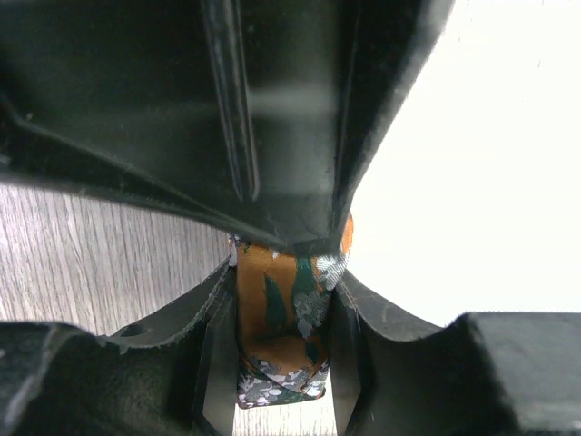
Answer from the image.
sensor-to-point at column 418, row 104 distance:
5.6 inches.
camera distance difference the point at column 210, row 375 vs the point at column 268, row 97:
0.8 inches.
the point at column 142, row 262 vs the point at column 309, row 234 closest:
The point at column 309, row 234.
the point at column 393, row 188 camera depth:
5.9 inches.
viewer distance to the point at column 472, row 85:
5.5 inches.
